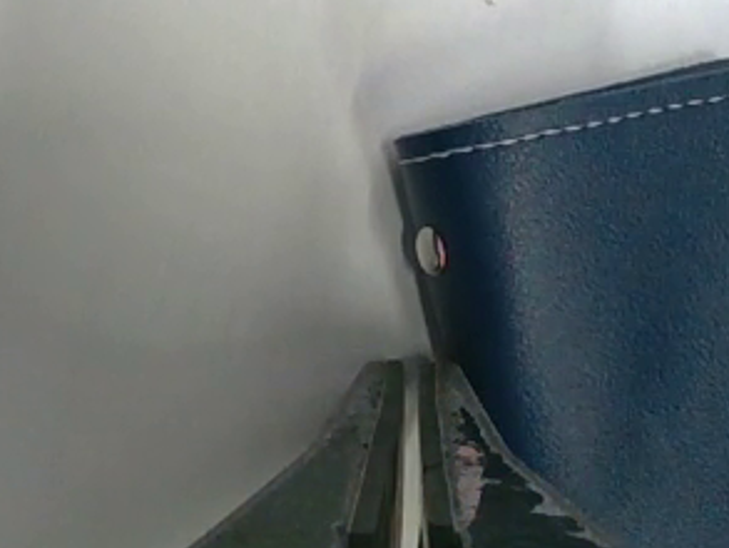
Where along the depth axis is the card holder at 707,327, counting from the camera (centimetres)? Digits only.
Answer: 14.5
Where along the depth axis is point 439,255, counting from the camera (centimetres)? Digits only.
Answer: 14.6
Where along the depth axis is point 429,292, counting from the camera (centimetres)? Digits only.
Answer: 14.8
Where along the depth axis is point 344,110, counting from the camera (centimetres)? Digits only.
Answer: 15.2
